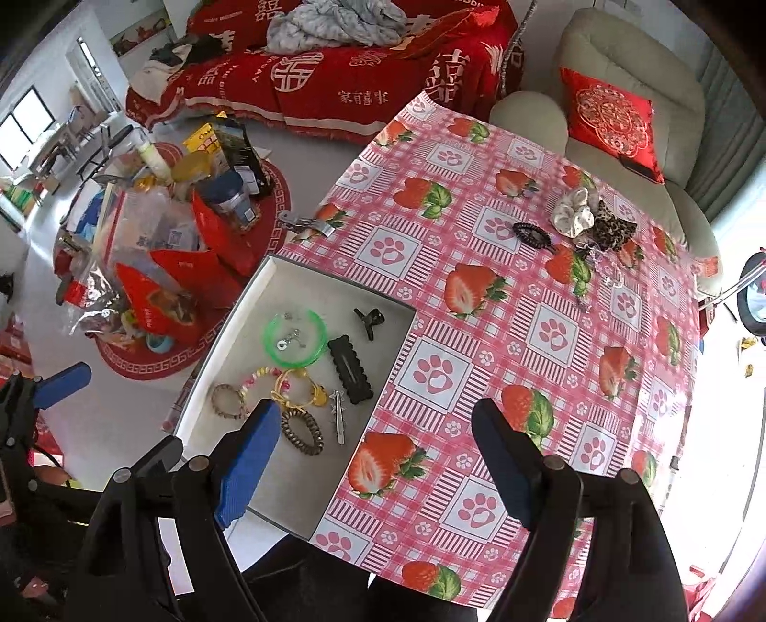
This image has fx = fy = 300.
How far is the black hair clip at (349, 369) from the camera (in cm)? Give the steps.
Actual size: about 7.9 cm
Endpoints: (336, 338), (363, 400)
Size in pixels = sqrt((363 - 336)^2 + (400 - 338)^2) = 68 px
Depth = focal length * actual size / size in pixels = 300 * 7.9 / 68 = 34.9 cm
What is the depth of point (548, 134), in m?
0.61
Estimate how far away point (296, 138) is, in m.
1.25
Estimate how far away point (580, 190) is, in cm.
36.4
